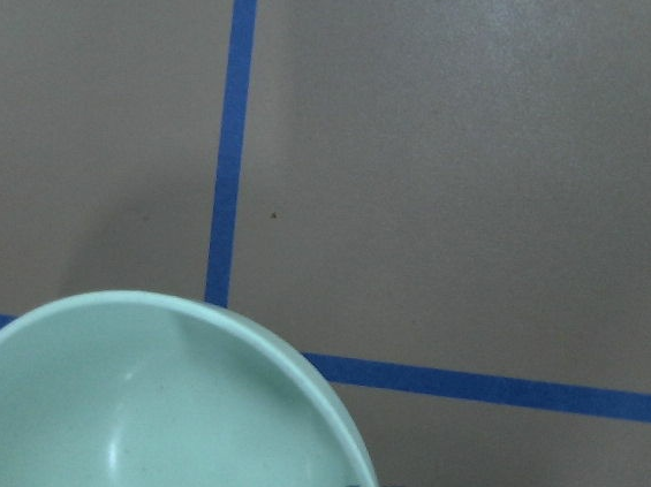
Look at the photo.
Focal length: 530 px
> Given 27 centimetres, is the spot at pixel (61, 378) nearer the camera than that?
yes
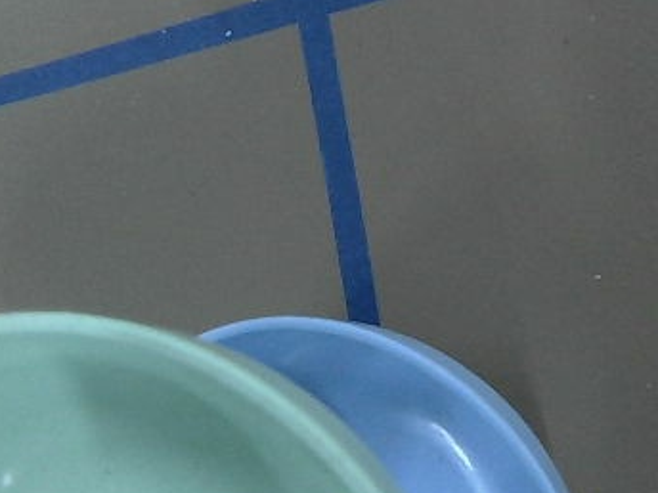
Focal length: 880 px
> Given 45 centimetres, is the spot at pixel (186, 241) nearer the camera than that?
yes
